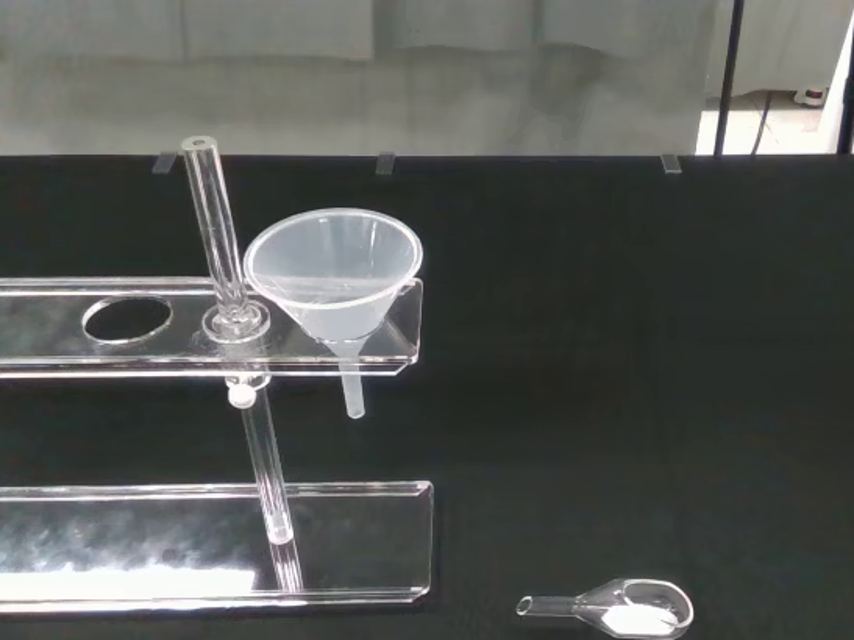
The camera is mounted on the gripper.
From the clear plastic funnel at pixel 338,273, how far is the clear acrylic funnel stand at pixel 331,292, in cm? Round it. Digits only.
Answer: 1
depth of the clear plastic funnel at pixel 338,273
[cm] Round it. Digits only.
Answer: 53
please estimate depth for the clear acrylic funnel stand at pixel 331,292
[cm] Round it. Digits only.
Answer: 53
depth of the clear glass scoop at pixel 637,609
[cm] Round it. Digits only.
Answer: 59
